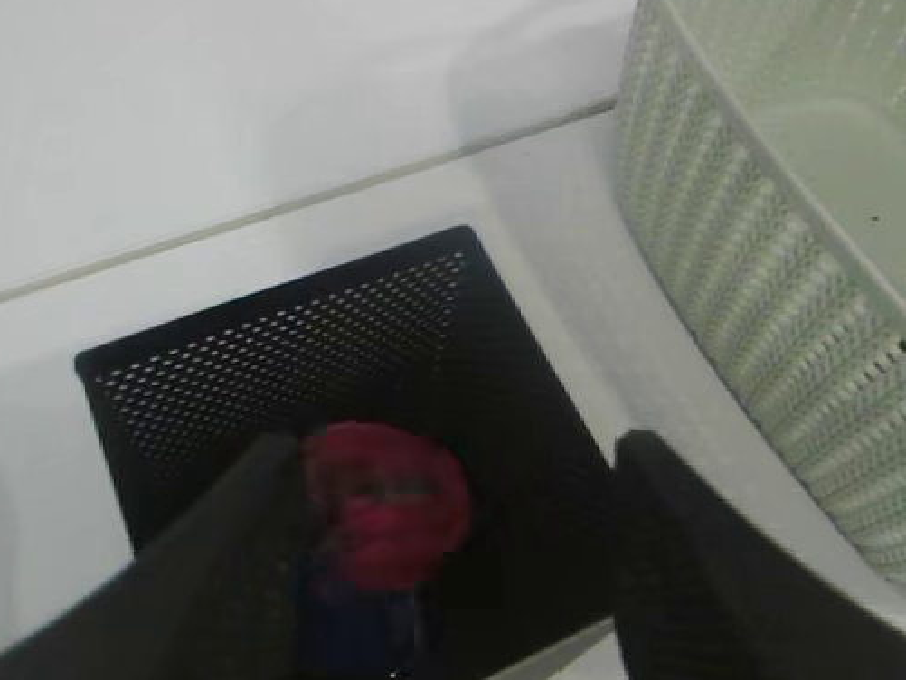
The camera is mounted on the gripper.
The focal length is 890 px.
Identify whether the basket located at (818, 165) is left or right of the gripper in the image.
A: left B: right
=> B
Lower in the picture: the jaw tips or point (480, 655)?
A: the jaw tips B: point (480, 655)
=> B
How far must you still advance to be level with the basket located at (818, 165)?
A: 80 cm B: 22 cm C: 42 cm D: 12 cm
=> B
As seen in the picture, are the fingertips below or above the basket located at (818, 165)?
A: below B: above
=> A
